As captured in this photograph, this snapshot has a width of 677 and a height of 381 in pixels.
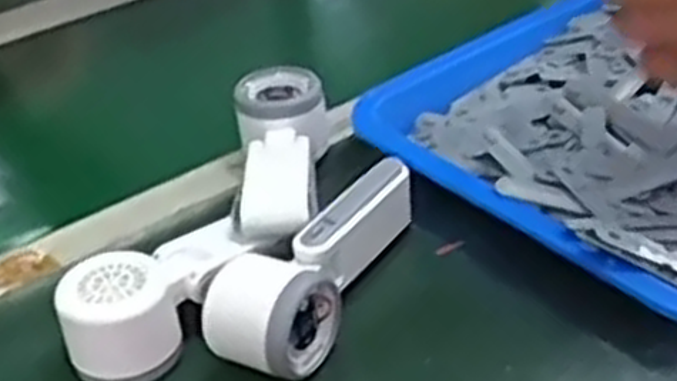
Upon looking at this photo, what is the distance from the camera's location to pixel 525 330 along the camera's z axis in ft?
1.903

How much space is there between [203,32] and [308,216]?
961 mm

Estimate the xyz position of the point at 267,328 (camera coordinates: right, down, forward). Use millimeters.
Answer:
(-36, 71, 554)

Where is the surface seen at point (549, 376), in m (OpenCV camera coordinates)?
(0.112, 0.099, 0.556)

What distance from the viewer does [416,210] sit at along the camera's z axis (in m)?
0.678

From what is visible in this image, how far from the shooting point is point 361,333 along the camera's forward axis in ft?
1.970

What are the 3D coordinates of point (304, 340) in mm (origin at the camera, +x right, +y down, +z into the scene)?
(-18, 79, 565)

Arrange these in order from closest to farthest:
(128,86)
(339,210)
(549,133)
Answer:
1. (339,210)
2. (549,133)
3. (128,86)

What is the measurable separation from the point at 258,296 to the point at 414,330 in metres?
0.098

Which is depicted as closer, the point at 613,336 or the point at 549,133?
the point at 613,336

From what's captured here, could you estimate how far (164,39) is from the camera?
1.566 m

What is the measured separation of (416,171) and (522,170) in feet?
0.220

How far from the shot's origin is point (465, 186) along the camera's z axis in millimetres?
645

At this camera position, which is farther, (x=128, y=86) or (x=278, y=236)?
(x=128, y=86)

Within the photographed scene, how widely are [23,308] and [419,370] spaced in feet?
0.794

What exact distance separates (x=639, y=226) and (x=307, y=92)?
24.7 centimetres

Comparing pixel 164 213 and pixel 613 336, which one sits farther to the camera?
pixel 164 213

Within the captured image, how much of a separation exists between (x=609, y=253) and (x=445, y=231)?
0.414 feet

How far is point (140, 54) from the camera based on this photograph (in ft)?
5.201

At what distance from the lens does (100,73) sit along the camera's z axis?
1613 mm

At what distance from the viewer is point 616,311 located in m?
0.578

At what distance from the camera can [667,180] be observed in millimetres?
619

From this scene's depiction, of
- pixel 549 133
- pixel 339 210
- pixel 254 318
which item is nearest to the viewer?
pixel 254 318
